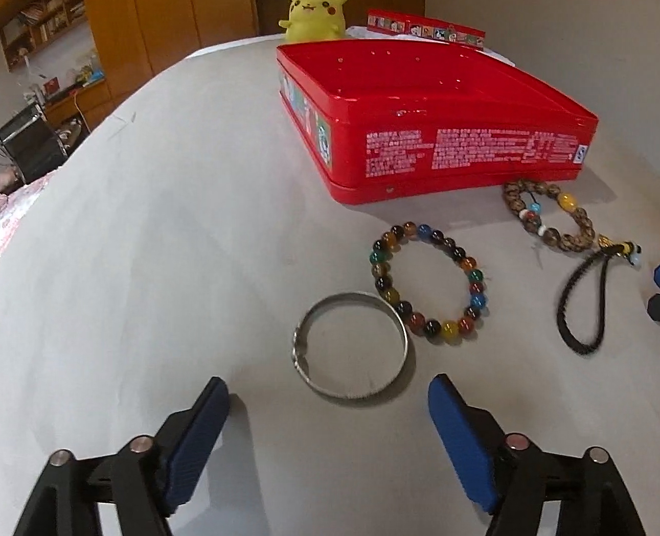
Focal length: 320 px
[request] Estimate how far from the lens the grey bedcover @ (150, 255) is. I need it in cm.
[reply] 16.8
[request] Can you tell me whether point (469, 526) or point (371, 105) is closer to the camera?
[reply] point (469, 526)
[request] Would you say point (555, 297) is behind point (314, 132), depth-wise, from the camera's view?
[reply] No.
